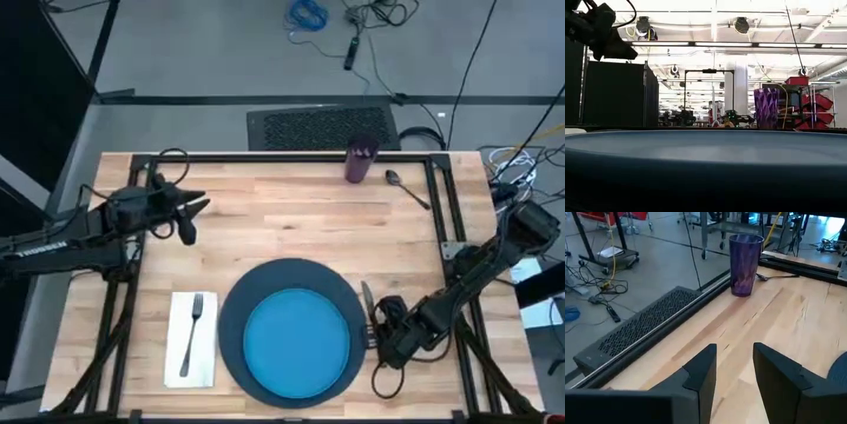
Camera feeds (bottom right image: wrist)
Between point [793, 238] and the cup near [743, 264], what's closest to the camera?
The cup near [743, 264].
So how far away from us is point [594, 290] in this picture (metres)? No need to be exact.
2.4 m.
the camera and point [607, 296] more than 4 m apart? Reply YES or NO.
NO.
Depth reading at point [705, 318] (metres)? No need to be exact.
0.5 m.
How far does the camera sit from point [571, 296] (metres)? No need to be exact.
2.3 m.
